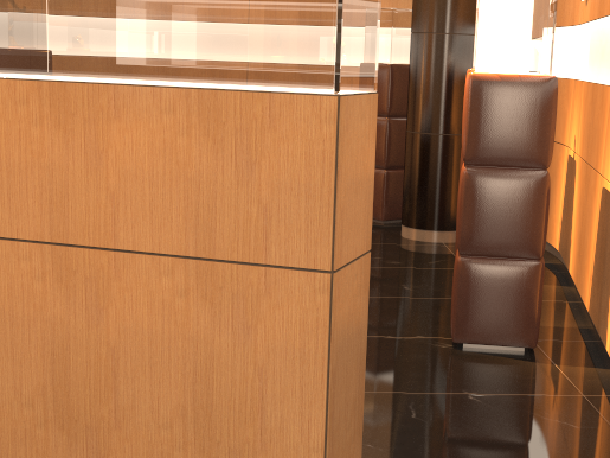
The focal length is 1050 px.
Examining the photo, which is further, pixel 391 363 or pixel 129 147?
pixel 391 363

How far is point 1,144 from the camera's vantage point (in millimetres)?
3403

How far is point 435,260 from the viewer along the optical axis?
8268 millimetres

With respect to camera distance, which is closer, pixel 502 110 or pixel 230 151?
pixel 230 151

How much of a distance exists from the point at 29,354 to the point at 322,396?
1.02 meters

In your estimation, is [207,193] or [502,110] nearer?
[207,193]

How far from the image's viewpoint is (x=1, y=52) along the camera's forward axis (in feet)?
11.0

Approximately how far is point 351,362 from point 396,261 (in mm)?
4851

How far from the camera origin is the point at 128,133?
3.25 meters

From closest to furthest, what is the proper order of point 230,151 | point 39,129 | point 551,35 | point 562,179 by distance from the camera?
1. point 230,151
2. point 39,129
3. point 551,35
4. point 562,179

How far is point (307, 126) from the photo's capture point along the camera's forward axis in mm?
3052

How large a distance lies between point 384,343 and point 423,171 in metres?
3.45

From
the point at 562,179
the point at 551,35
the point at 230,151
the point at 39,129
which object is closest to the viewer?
the point at 230,151

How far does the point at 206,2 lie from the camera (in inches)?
122

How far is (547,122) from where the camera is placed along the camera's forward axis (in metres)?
5.47

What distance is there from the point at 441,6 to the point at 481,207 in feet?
11.9

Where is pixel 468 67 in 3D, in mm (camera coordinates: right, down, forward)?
(1382, -1364, 8876)

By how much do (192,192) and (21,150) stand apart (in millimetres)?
603

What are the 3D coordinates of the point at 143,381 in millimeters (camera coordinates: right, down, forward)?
(-514, 486, 3358)

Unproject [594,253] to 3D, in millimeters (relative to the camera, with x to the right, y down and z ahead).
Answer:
(1714, 144, 6179)

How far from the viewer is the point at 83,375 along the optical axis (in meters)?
3.43

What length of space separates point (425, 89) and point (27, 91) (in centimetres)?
594

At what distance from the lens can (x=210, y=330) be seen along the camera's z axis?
325cm
